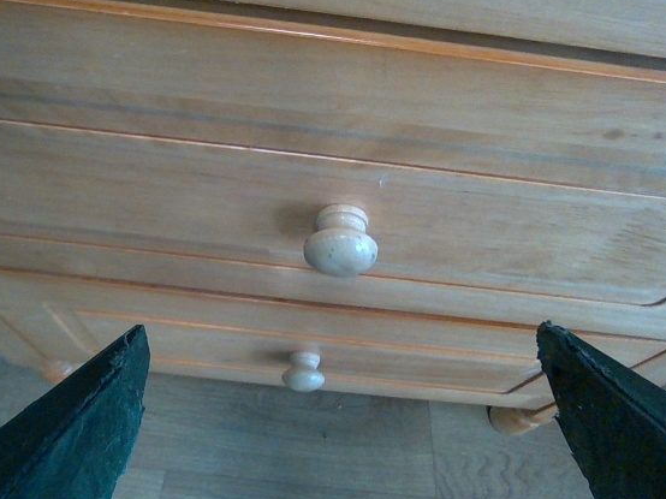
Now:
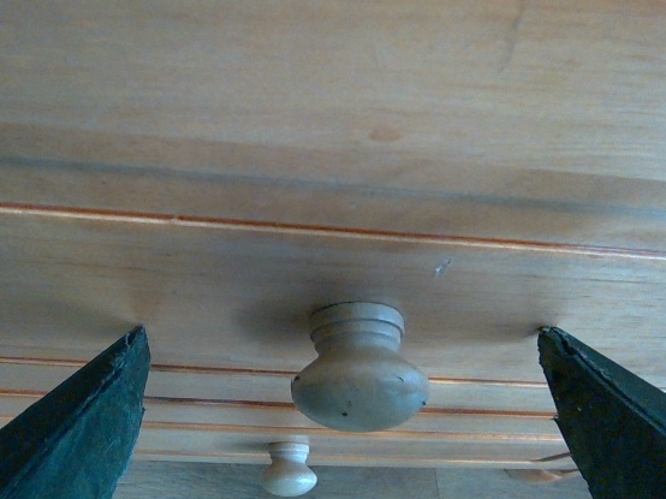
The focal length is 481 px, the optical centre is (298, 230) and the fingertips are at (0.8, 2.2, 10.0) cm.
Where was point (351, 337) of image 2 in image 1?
[337, 220]
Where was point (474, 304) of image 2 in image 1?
[405, 208]
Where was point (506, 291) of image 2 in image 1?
[420, 198]
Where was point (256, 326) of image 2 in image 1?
[285, 222]
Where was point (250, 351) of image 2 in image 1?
[281, 245]
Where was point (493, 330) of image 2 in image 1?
[421, 229]
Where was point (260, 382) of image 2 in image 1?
[286, 277]
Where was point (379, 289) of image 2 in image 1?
[351, 194]
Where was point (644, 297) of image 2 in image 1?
[498, 205]
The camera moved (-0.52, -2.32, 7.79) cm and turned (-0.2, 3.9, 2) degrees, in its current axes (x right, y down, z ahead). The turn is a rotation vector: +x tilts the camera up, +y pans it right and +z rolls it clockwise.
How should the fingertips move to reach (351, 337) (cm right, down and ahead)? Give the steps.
Match in image 1: (337, 220)
Lens distortion: small
Corrected for the turn = (337, 220) rotated by (0.2, -3.9, -2) degrees = (304, 218)
Shift in y = 218 − 337 = -119 px
Pixels from centre = 218 − 230 = -12 px
Depth = (focal length × move down − pixels from centre × move ahead) / shift = (481 × (-2.32) − (-12) × 7.79) / (-119) = (-1115.92 − (-93.48)) / (-119) = -1022.44 / (-119) = 8.6 cm
Right of the camera = (x − centre x) × depth / focal length = (351 − 298) × 8.6 / 481 = 0.9 cm
Down from the camera = (y − centre y) × depth / focal length = (337 − 230) × 8.6 / 481 = 1.9 cm
From the fingertips = (right, down, depth) − fingertips = (0.9, 1.9, 8.6) − (0.8, 2.2, 10.0) = (0.1, -0.3, -1.4) cm
Would closing now pinch that exact spot? yes
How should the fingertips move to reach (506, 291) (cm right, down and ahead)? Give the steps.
Match in image 1: (420, 198)
Lens distortion: small
Corrected for the turn = (420, 198) rotated by (0.2, -3.9, -2) degrees = (385, 193)
Shift in x = 385 − 506 = -121 px
Pixels from centre = 385 − 298 = 87 px
Depth = (focal length × move right − pixels from centre × move ahead) / shift = (481 × (-0.52) − 87 × 7.79) / (-121) = (-250.12 − 677.73) / (-121) = -927.85 / (-121) = 7.7 cm
Right of the camera = (x − centre x) × depth / focal length = (506 − 298) × 7.7 / 481 = 3.3 cm
Down from the camera = (y − centre y) × depth / focal length = (291 − 230) × 7.7 / 481 = 1.0 cm
From the fingertips = (right, down, depth) − fingertips = (3.3, 1.0, 7.7) − (0.8, 2.2, 10.0) = (2.5, -1.2, -2.3) cm
Would closing now pinch that exact spot? no
